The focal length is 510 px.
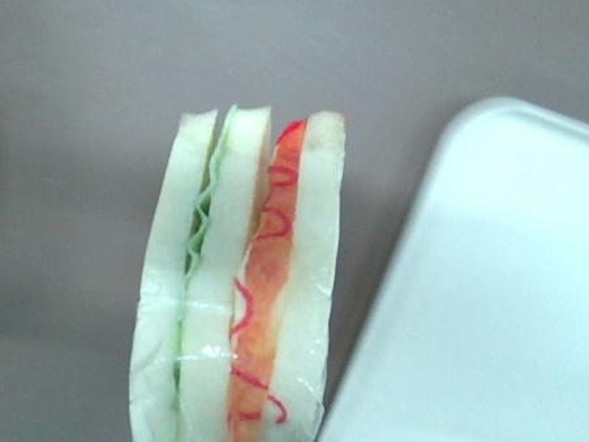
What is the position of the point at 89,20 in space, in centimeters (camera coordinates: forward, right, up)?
(27.0, -10.9, 10.6)

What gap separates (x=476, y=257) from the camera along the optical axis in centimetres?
31.1

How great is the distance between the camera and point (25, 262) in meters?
0.296

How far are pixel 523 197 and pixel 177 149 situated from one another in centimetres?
23.4

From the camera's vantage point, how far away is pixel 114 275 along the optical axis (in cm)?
30.3

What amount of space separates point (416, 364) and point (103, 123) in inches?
9.49

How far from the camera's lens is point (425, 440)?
1.111 ft

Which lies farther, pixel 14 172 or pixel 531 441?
pixel 531 441

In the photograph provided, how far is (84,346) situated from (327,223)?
0.247m

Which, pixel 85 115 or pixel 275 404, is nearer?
pixel 275 404

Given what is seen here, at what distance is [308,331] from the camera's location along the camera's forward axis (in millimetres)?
117

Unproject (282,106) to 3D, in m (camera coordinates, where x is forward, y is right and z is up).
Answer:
(0.288, -0.007, 0.063)

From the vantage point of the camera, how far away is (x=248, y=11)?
0.276 m

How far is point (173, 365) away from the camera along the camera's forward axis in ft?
0.374

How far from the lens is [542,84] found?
0.968 feet

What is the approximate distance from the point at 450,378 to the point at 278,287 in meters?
0.252

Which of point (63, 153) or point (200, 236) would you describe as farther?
point (63, 153)

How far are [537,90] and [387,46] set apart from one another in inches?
3.48

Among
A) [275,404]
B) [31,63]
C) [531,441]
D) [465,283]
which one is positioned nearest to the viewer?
[275,404]

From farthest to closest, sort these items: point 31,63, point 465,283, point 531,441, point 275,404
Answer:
1. point 531,441
2. point 465,283
3. point 31,63
4. point 275,404

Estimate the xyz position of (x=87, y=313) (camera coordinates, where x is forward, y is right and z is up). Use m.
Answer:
(0.307, -0.130, -0.058)

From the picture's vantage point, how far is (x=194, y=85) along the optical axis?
282mm
